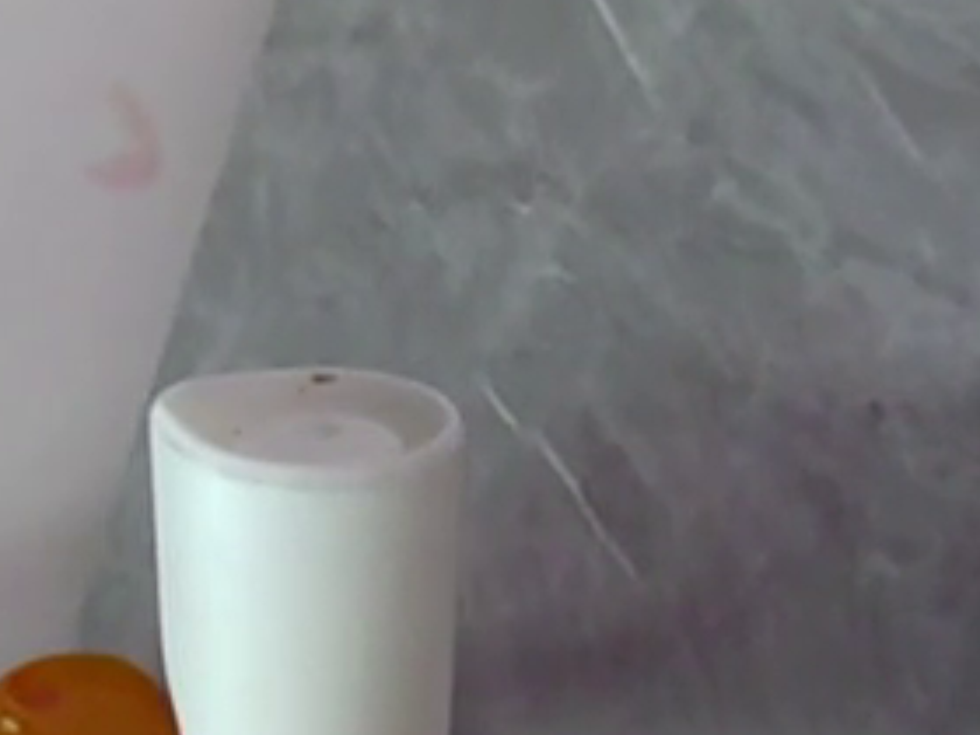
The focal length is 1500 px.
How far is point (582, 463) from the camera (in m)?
0.463
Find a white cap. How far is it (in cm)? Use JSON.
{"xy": [302, 481], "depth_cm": 7.1}
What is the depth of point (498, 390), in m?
0.515
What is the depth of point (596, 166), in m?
0.517
